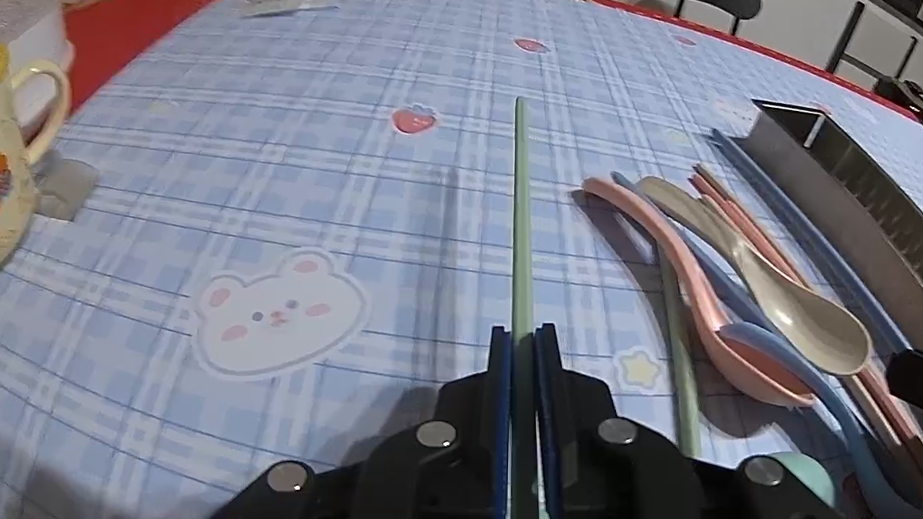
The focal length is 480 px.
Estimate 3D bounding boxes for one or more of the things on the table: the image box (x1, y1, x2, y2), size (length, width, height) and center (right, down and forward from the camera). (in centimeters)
1. pink spoon: [583, 177, 814, 408], [12.0, 2.4, 2.0], [8.8, 2.5, 17.1] cm

